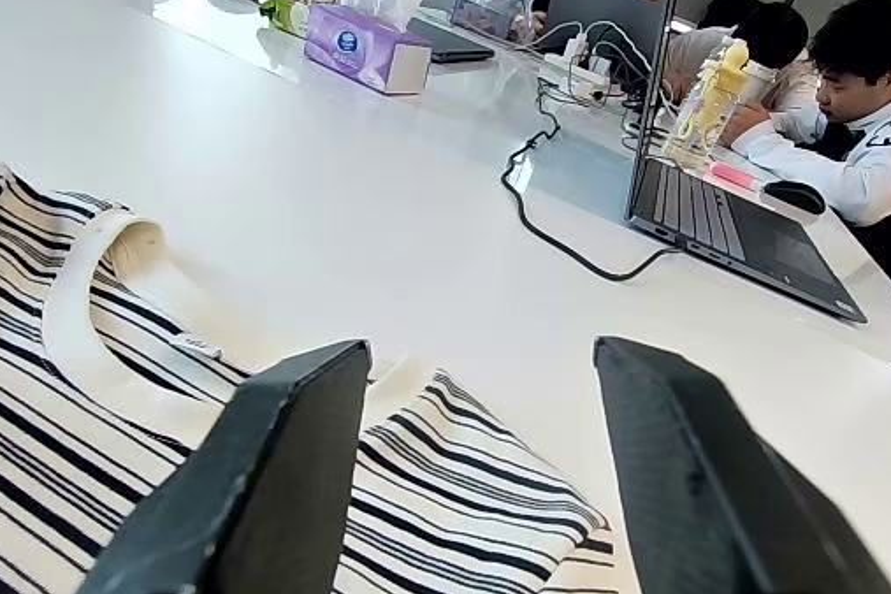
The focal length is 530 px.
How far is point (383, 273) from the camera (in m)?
0.310
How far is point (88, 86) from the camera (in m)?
0.377
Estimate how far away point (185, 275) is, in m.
0.250
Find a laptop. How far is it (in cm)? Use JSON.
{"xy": [677, 208], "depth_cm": 61.1}
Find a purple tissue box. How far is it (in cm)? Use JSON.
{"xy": [383, 58], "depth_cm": 61.7}
